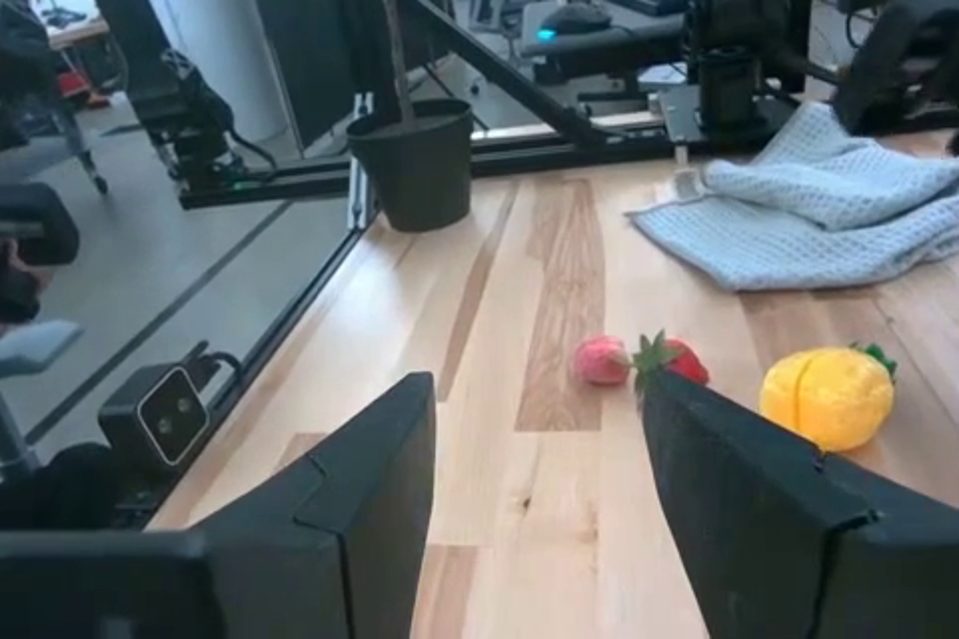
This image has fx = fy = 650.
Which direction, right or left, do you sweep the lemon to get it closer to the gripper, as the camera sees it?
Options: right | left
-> left
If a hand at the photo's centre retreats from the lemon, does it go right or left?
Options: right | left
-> left
